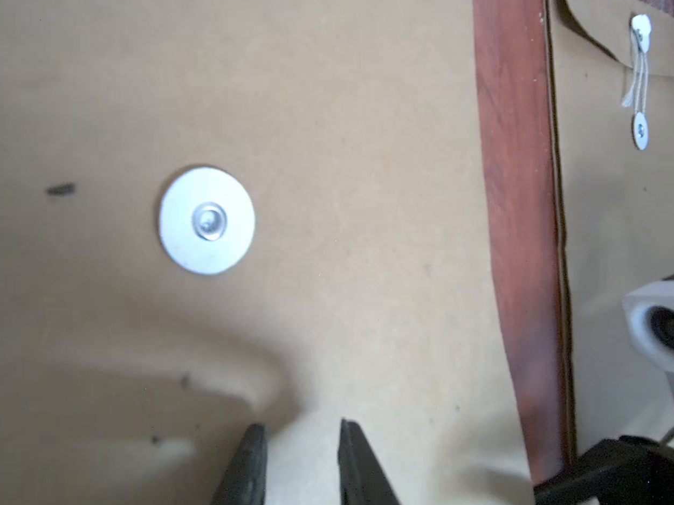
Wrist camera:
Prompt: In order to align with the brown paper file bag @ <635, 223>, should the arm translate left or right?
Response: Right.

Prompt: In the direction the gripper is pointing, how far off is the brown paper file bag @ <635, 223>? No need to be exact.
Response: 15 cm.

